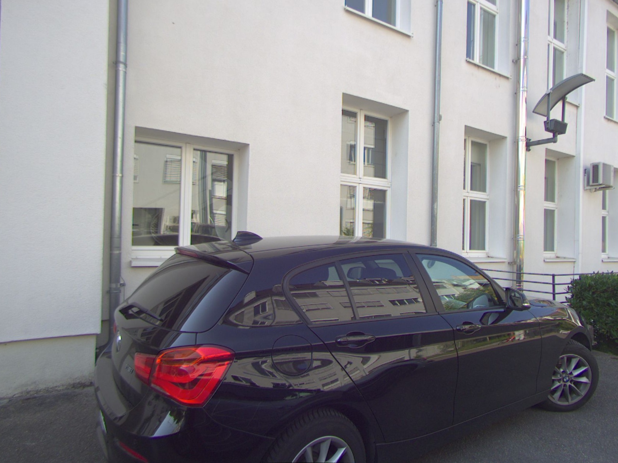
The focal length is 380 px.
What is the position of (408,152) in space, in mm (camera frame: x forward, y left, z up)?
(6337, -1650, 1266)

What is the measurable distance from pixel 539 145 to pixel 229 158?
7.06 m

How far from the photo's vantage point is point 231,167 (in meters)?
5.18

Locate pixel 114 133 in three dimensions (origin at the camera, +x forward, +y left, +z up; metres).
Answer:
(4.05, 2.07, 1.00)

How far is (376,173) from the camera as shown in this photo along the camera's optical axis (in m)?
6.99

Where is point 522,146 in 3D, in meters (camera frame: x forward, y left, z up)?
(8.14, -4.55, 1.75)

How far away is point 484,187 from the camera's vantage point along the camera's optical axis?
8065mm

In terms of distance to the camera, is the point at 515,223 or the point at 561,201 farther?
the point at 561,201

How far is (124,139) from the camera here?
13.9 ft

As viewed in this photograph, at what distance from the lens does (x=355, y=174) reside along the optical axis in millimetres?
6275

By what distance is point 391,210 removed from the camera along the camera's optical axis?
6.52m

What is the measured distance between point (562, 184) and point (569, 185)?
6.9 inches

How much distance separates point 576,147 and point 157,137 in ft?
31.0

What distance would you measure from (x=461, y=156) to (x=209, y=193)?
5569mm

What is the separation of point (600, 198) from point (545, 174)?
277cm

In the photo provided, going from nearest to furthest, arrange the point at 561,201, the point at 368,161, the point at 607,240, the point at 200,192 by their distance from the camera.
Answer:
the point at 368,161 → the point at 200,192 → the point at 561,201 → the point at 607,240

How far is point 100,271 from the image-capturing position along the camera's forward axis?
13.2 ft

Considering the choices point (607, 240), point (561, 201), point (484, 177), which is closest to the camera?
point (484, 177)

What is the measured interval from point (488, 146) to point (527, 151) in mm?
946

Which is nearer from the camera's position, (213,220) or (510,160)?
(213,220)

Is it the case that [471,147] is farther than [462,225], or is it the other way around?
[471,147]

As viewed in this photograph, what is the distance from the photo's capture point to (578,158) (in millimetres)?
9484

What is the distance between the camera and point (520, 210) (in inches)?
320
